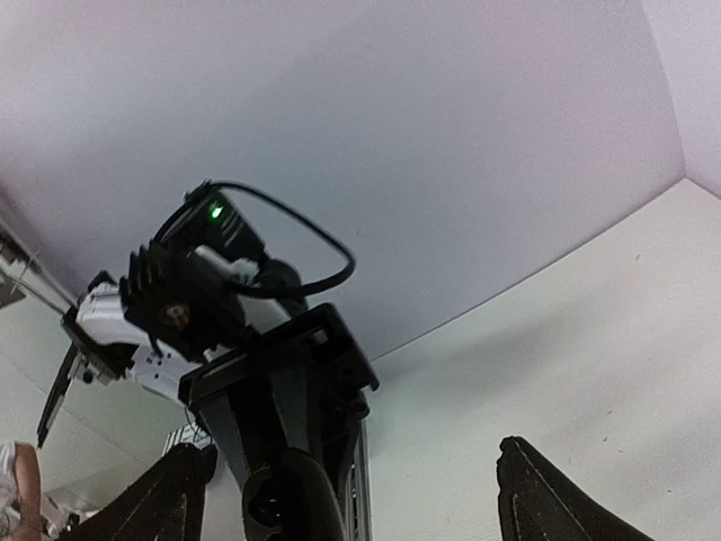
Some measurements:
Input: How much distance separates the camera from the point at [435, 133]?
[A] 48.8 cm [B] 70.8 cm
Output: A
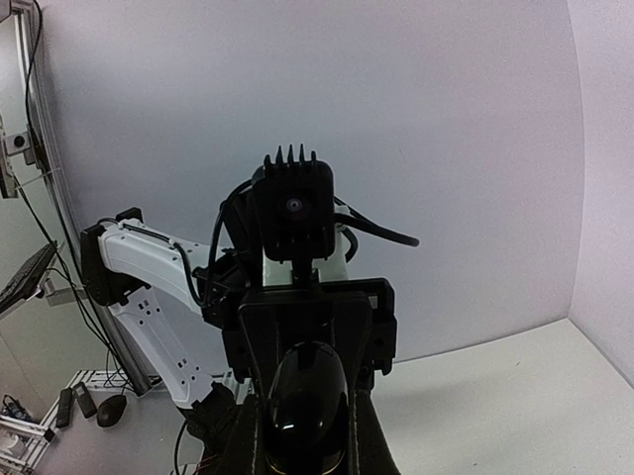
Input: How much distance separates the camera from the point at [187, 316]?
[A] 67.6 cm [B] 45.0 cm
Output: A
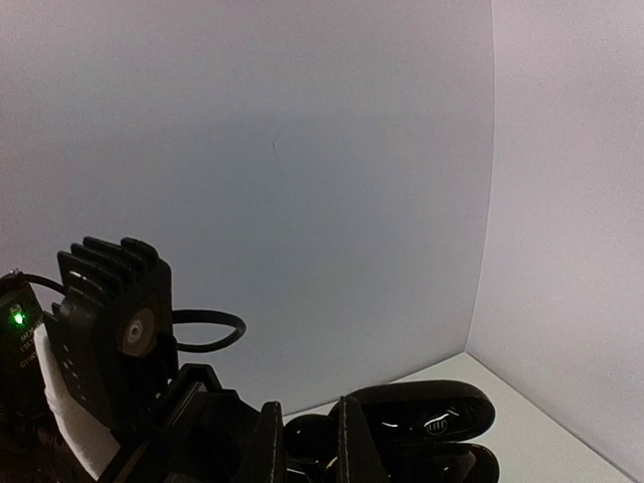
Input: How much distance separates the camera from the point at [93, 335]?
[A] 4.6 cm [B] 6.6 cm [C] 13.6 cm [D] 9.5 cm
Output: B
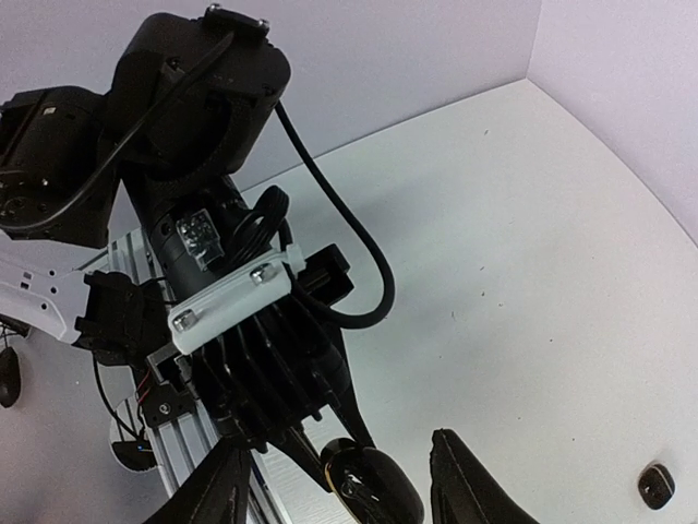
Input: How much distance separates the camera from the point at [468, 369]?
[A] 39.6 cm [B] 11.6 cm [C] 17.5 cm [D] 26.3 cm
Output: A
